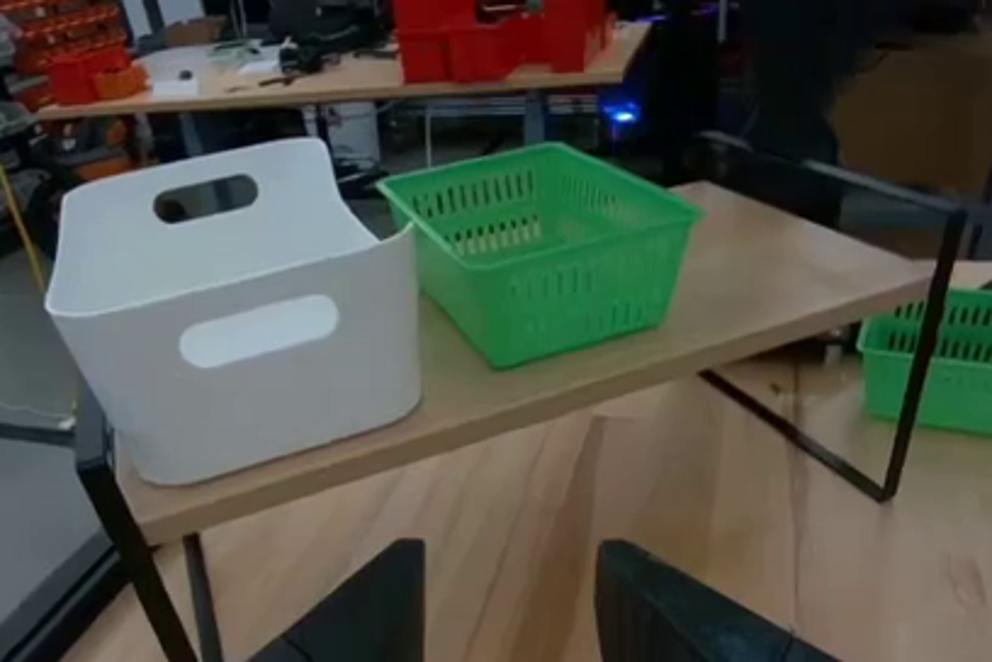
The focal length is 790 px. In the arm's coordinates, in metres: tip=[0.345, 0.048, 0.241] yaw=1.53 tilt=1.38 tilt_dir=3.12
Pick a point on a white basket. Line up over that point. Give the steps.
White basket: pixel (234, 303)
Going straight down, the gripper lands: below the image
Error right in the image: about -0.088 m
Error up in the image: about 0.173 m
Image right, in the arm's axes = (cos(yaw), sin(yaw)) = (cos(1.53), sin(1.53)) = (0.041, 0.999)
Image up, in the arm's axes = (-sin(yaw), cos(yaw)) = (-0.999, 0.041)
Move = error right * image right + error up * image up = -0.088 * (0.041, 0.999) + 0.173 * (-0.999, 0.041) = (-0.176, -0.081) m
Target = tip + move = (0.345, 0.048) + (-0.176, -0.081) = (0.169, -0.033) m
Distance to move = sqrt((-0.176)^2 + (-0.081)^2) = 0.194 m
Lined up before moving (within 0.02 m)? 0.194 >= 0.02, so no
